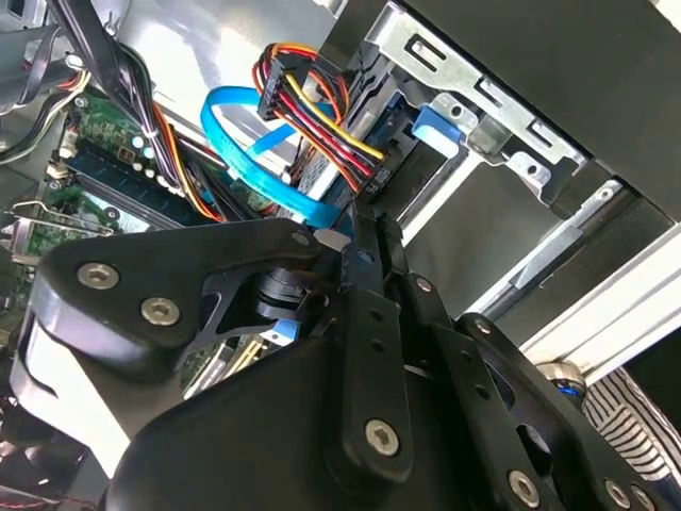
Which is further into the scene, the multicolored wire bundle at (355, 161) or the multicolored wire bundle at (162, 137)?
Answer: the multicolored wire bundle at (162, 137)
